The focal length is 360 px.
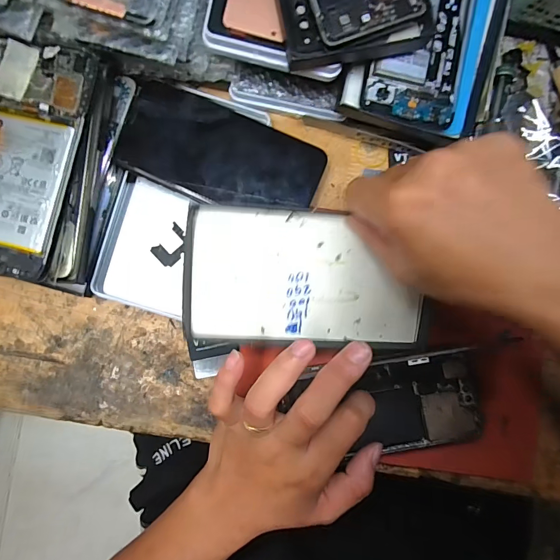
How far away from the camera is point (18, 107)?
0.25 meters

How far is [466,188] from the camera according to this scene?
19.2cm

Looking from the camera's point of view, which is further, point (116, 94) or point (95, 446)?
point (95, 446)

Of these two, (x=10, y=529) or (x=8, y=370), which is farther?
(x=10, y=529)

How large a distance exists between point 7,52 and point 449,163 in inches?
11.86

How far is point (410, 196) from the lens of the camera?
0.20 meters

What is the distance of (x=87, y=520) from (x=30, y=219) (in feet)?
3.47

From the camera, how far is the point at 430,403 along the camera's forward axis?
0.985 feet

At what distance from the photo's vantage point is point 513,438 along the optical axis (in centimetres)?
30.9

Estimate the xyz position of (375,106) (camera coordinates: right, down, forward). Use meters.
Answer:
(0.069, -0.126, 0.278)

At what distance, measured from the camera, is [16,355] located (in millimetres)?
282

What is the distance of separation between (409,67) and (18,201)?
29.3 centimetres

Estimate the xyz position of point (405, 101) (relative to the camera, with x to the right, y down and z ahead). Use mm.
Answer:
(91, -129, 278)

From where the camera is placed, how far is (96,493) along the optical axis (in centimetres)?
96.7

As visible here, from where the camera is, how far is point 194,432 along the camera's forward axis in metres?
0.29

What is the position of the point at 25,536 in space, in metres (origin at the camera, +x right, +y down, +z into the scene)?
(-0.678, 0.682, 0.896)

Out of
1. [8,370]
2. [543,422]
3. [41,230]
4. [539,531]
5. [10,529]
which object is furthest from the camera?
[10,529]

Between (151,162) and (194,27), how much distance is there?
0.10m

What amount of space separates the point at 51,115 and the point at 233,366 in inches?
8.52

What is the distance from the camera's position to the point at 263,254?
283mm

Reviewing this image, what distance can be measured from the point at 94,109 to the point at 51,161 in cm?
5.0

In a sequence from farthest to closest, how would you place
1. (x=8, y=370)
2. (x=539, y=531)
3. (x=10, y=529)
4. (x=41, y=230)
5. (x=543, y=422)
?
(x=10, y=529) → (x=539, y=531) → (x=543, y=422) → (x=8, y=370) → (x=41, y=230)

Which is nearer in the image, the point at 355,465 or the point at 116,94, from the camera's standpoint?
the point at 355,465
